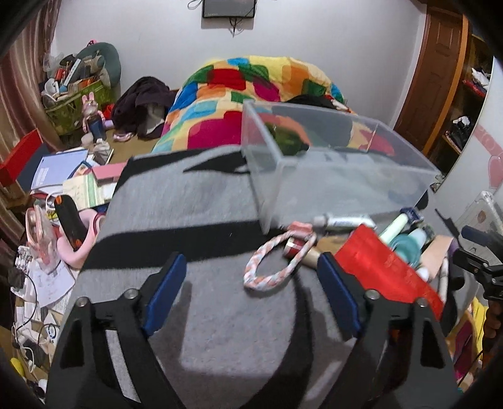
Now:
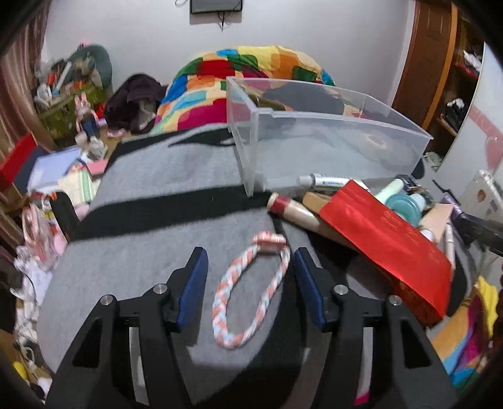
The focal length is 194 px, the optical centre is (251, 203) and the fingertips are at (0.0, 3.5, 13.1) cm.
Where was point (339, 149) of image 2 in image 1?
[350, 182]
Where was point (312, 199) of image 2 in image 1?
[325, 245]
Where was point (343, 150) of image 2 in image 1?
[353, 183]
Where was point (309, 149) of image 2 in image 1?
[323, 183]
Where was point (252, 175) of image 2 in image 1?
[270, 216]
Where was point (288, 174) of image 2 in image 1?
[302, 211]
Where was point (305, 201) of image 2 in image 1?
[319, 245]
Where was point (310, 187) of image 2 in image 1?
[323, 227]
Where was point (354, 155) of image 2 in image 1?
[364, 188]
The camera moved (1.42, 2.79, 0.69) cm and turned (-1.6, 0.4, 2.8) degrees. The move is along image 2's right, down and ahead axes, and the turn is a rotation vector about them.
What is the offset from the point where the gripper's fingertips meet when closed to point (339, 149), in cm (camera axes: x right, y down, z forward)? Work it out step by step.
Match in image 1: (350, 182)
Lens distortion: too large to triangulate
Estimated depth ≈ 15.5 cm
Right of the camera ≈ 7.8 cm
Down from the camera ≈ -4.8 cm
From the fingertips = (right, down, depth) - fingertips = (7.8, -4.8, 15.5) - (0.0, 3.5, 13.1) = (7.8, -8.3, 2.4) cm
Between the fingers? no
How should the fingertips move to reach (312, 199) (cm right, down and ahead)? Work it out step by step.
Match in image 1: (325, 245)
Lens distortion: small
Corrected for the turn = (325, 245) rotated by (1.6, -0.4, -2.8) degrees = (325, 236)
Shift in y = 236 - 199 = 37 px
Pixels from centre = 236 - 203 = 33 px
Depth = (focal length * move down - pixels from centre * move ahead) / shift = (194 * 2.79 - 33 * 0.69) / 37 = (541.26 - 22.77) / 37 = 518.49 / 37 = 14.0 cm
Right of the camera = (x - centre x) * depth / focal length = (312 - 251) * 14.0 / 194 = 4.4 cm
Down from the camera = (y - centre y) * depth / focal length = (199 - 203) * 14.0 / 194 = -0.3 cm
From the fingertips = (right, down, depth) - fingertips = (4.4, -0.3, 14.0) - (0.0, 3.5, 13.1) = (4.4, -3.8, 0.9) cm
Between the fingers? no
